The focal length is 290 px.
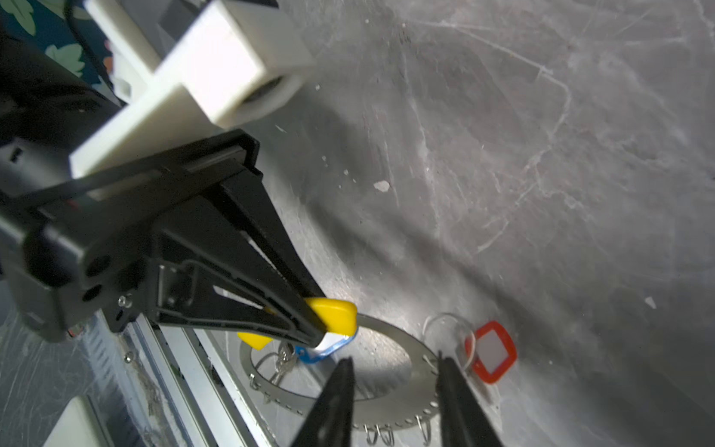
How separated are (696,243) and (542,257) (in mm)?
75

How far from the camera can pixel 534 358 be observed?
161 millimetres

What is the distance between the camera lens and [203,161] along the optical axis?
0.145 metres

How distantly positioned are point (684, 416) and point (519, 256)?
102 millimetres

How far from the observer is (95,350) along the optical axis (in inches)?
13.38

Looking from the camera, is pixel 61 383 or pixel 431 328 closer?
pixel 431 328

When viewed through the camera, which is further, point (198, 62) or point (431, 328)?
point (431, 328)

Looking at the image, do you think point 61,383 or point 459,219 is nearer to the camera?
point 459,219

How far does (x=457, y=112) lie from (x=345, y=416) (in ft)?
0.642

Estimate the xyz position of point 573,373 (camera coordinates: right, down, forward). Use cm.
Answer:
(12.0, 7.8, 15.1)

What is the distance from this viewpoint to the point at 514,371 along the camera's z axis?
165 millimetres

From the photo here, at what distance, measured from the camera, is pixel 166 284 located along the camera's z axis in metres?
0.136

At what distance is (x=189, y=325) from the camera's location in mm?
150

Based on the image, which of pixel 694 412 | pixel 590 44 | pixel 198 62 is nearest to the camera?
pixel 198 62

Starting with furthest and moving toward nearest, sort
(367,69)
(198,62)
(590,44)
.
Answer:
(367,69), (590,44), (198,62)

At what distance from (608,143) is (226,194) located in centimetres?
21.5

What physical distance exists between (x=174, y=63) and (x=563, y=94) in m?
0.211

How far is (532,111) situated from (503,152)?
0.107 feet

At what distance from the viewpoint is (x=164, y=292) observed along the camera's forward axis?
139mm

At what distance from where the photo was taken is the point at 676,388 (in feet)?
0.426

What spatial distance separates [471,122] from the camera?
0.656 ft

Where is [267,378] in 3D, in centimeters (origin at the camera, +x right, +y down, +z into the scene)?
(-6.8, 11.3, 24.5)

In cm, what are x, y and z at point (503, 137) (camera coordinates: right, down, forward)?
(10.2, -5.6, 18.7)
